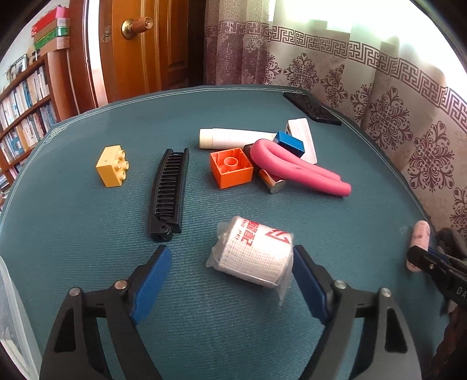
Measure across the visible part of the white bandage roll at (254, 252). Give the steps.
Real size ≈ 3.5 cm
Opposite edges: (245, 280), (264, 225)
Apparent size = √((264 − 245)² + (280 − 225)²) = 58 px
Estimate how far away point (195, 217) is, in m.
0.146
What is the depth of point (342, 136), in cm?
26.8
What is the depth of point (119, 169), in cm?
15.5
